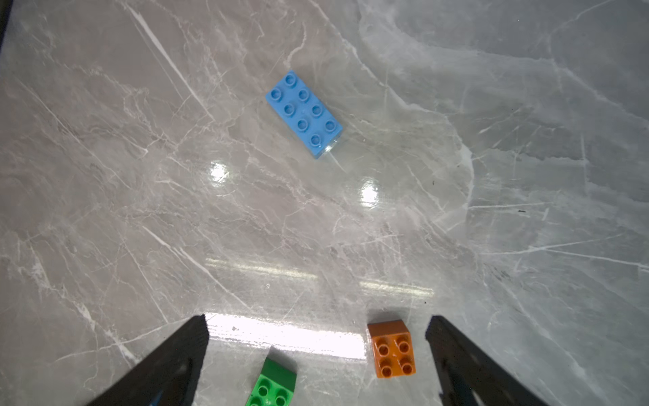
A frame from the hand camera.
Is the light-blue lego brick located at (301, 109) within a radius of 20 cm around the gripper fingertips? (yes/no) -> yes
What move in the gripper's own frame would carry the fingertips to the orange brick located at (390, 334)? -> right: 5.9 cm / down: 8.8 cm / forward: 5.8 cm
